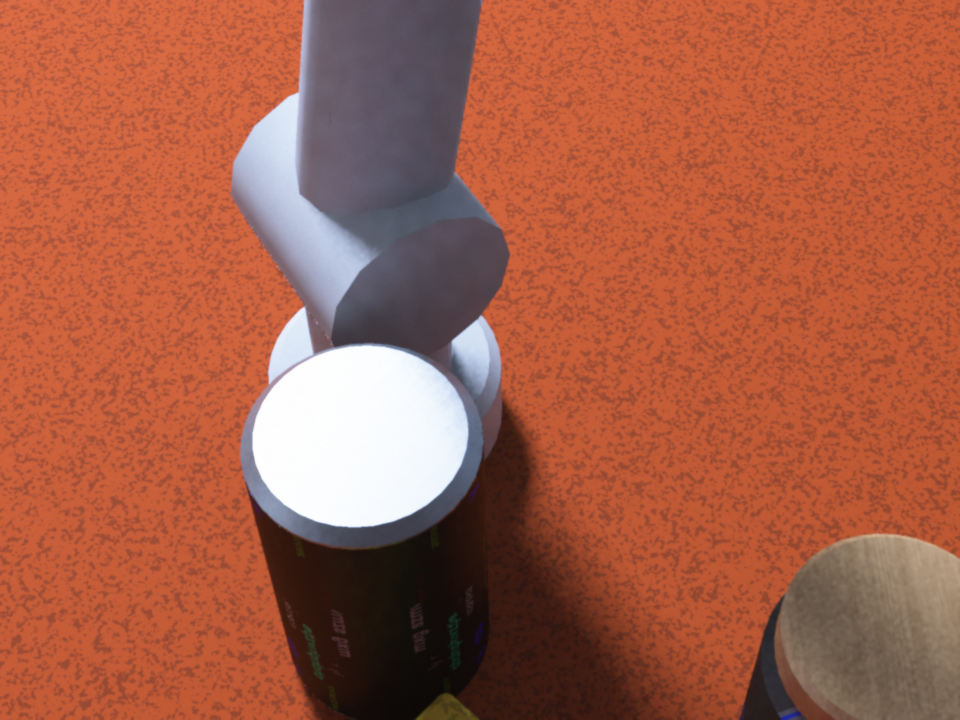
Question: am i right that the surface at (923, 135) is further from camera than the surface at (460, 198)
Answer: Yes

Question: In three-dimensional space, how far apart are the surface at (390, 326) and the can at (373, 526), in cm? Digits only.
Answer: 8.4

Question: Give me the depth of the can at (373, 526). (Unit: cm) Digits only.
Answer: 41.3

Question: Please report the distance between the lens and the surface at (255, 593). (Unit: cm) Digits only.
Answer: 53.9

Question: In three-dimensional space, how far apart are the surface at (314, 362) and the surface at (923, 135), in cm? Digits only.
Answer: 32.6

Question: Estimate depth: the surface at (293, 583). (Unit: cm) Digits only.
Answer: 44.5

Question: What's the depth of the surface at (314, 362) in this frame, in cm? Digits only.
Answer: 44.4

